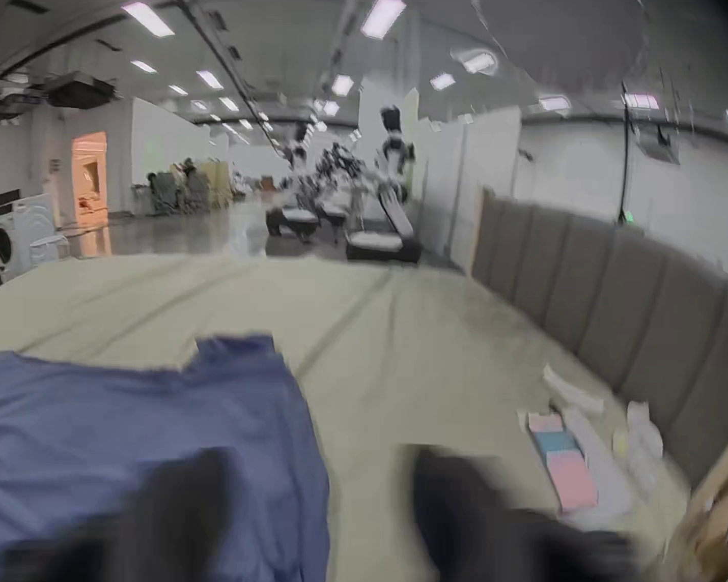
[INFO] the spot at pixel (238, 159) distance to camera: 7.23 metres.
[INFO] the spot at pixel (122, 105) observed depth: 4.45 metres.
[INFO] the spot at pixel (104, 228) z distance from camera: 4.28 metres.
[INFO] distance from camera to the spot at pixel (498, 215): 1.04 metres.
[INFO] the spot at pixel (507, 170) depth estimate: 2.45 metres.
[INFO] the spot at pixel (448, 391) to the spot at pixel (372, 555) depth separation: 0.26 metres.
